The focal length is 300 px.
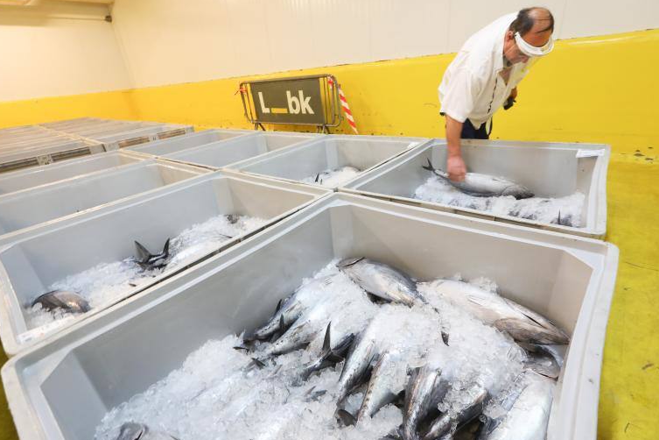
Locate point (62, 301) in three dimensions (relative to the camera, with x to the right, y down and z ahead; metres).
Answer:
(-1.16, 0.35, 1.29)

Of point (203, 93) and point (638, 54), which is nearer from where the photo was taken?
point (638, 54)

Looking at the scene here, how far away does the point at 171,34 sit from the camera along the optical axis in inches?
245

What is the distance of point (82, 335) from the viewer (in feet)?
2.57

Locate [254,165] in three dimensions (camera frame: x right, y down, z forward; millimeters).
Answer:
(-523, -381, 2065)

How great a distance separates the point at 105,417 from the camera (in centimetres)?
85

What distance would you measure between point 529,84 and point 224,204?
283 cm

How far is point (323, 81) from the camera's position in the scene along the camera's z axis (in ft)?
12.5

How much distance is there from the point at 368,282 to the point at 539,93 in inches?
104

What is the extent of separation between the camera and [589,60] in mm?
2406

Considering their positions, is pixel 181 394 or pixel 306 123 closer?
pixel 181 394

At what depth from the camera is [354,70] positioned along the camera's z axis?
12.3 ft

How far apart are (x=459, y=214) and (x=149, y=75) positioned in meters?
9.10

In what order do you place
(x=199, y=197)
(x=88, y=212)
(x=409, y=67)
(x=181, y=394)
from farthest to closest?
(x=409, y=67)
(x=199, y=197)
(x=88, y=212)
(x=181, y=394)

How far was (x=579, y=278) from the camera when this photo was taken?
0.89 m

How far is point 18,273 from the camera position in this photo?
127cm

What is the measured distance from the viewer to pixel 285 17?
4.12 meters

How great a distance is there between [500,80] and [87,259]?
8.47 ft

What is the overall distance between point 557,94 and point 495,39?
140 centimetres

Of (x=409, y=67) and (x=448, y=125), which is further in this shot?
(x=409, y=67)

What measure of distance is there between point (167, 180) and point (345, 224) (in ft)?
5.20

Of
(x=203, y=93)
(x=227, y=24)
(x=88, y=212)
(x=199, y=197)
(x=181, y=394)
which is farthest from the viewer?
(x=203, y=93)

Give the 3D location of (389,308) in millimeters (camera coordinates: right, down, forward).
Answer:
(231, 337, 1160)
